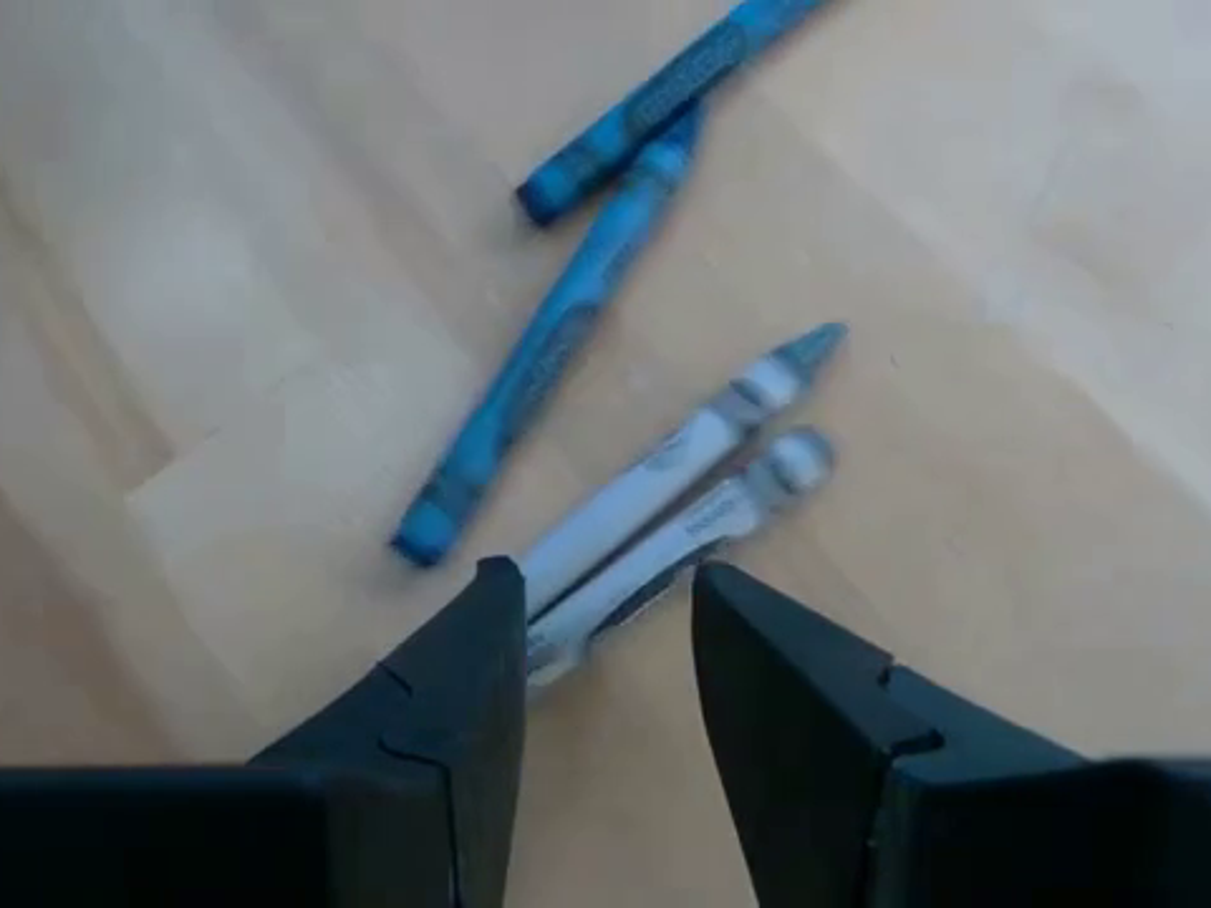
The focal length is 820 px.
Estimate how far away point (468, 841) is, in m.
0.065
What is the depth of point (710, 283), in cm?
13.8
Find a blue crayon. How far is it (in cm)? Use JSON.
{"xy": [581, 293], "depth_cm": 13.4}
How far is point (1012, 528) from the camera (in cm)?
12.1
